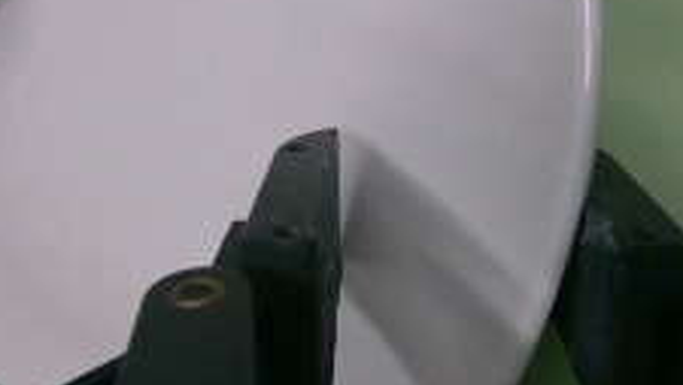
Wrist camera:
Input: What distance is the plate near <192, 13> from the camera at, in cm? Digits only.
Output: 12.2
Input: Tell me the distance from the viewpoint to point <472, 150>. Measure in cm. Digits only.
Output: 8.3
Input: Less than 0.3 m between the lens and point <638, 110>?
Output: yes
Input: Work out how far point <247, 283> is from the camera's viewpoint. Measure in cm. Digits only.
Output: 6.9
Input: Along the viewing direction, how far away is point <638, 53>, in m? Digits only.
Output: 0.123
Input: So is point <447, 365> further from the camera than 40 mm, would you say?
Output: yes
